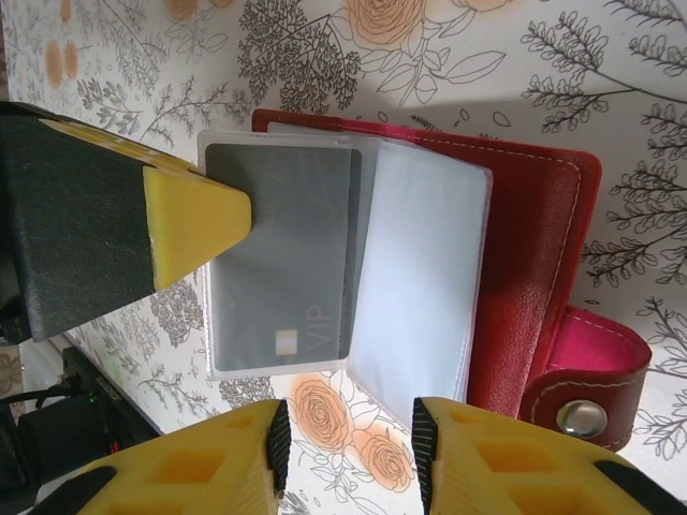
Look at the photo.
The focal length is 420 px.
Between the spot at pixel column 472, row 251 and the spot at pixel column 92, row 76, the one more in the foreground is the spot at pixel column 472, row 251.
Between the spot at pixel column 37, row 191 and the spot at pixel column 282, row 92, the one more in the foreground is the spot at pixel column 37, row 191.
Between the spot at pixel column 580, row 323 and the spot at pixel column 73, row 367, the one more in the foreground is the spot at pixel column 580, row 323.
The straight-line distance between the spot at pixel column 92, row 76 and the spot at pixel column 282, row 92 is 22.2 cm.
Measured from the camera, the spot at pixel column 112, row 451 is 38.2 cm away.
